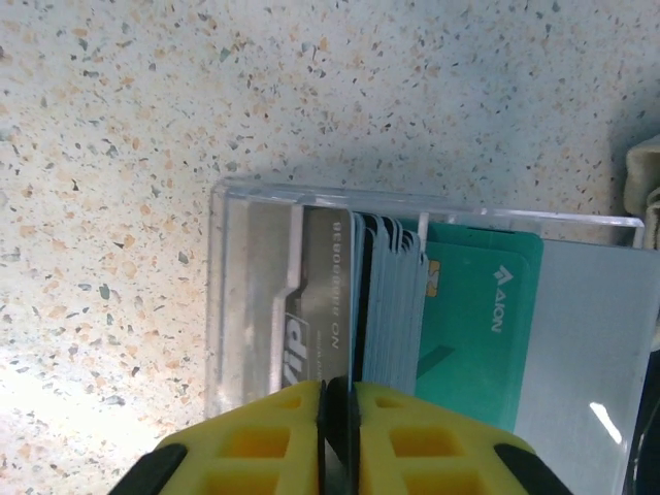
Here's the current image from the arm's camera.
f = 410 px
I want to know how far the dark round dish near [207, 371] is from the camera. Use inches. Not visible
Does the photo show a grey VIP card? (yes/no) Yes
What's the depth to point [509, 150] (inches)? 6.8 inches
